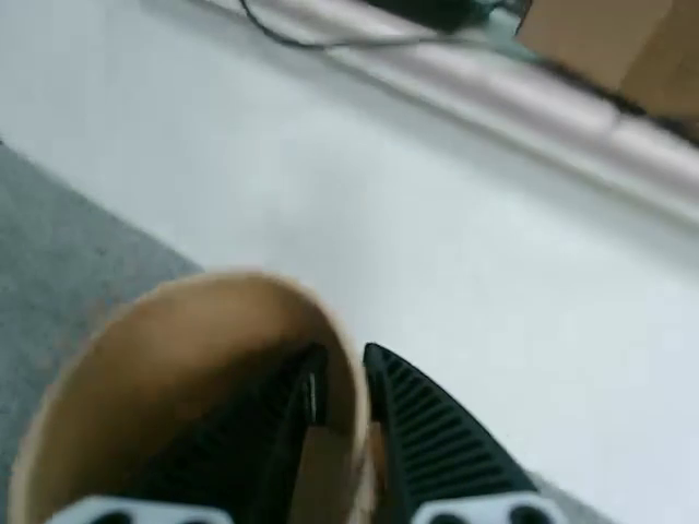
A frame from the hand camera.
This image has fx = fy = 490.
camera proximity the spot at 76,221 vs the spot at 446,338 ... the spot at 446,338
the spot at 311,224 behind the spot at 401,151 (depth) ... 66 millimetres
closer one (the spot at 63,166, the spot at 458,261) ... the spot at 458,261
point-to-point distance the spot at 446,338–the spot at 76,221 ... 341 millimetres
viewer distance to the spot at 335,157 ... 343 millimetres
